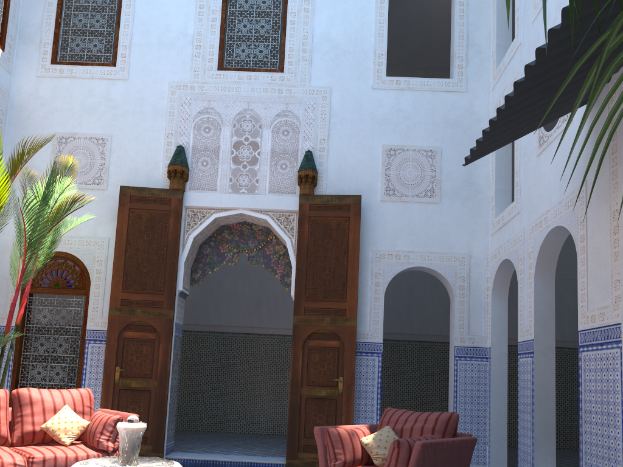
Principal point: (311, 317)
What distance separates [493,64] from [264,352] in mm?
4257

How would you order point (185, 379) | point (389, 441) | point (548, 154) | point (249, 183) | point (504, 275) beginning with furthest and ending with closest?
point (185, 379)
point (249, 183)
point (504, 275)
point (548, 154)
point (389, 441)

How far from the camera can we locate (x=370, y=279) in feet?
16.1

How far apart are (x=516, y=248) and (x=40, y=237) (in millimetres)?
3575

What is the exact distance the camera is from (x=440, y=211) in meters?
4.97

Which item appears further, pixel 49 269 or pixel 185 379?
pixel 185 379

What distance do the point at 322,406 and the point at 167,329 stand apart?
5.12 ft

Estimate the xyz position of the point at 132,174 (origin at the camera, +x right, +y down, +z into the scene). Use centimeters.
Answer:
(-169, -136, 506)

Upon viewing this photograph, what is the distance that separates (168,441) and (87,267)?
1.78 meters

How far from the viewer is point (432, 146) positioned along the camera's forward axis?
5.04 metres

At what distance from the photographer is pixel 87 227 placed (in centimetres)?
500

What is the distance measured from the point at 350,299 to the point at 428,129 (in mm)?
1829

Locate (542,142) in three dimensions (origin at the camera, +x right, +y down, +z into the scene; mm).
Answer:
(1647, -1250, 3802)

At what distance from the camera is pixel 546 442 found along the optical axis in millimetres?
3707

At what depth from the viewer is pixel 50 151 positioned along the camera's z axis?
16.7 ft

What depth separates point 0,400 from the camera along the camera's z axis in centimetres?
344

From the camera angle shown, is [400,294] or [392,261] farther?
[400,294]

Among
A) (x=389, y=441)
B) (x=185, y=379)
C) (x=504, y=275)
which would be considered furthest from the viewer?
(x=185, y=379)

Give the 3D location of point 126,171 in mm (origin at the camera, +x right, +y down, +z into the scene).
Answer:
(-1753, -1386, 5060)

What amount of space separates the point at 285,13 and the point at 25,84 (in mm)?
2622

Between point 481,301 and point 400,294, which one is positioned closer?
point 481,301

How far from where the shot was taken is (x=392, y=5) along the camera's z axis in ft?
20.7

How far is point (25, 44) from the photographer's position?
17.1 feet
